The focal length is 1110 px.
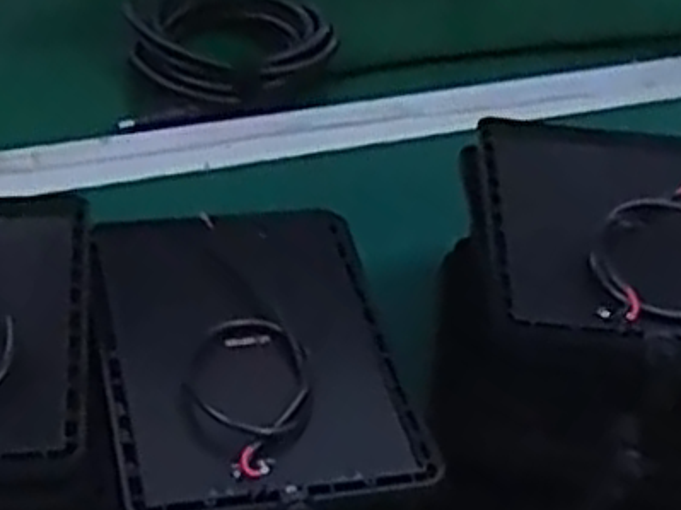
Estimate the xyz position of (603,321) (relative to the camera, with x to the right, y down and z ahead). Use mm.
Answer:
(100, 26, 427)

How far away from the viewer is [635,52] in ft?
2.572

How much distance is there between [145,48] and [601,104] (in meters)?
0.289

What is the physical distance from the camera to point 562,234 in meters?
0.471

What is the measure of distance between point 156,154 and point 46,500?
1.044 ft

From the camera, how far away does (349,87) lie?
2.351 ft

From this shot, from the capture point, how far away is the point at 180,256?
481 millimetres

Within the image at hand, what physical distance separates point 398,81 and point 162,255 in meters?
0.296

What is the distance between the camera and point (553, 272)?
45.0cm

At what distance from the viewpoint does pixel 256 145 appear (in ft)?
2.180

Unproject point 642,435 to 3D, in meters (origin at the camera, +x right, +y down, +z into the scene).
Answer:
(0.116, 0.070, 0.430)

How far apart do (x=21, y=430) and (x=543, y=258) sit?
0.217 meters

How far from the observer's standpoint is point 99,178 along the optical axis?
2.087 feet

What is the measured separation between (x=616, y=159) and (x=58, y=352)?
0.915 feet

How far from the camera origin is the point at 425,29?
113.9 centimetres

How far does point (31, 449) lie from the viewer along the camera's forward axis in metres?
0.354

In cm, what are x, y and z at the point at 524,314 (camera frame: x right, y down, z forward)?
(6.9, 2.3, 42.3)

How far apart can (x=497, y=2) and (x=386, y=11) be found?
14.6cm
